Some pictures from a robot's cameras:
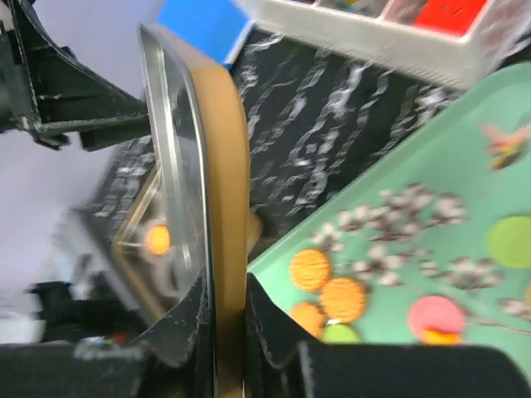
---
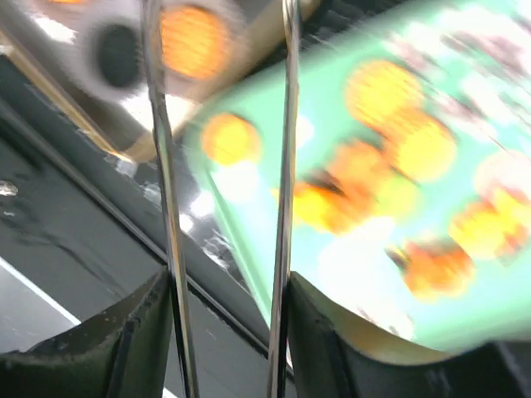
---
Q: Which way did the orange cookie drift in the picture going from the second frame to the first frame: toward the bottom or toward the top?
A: toward the bottom
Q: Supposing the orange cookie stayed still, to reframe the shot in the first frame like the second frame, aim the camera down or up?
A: down
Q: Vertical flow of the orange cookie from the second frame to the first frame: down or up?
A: down
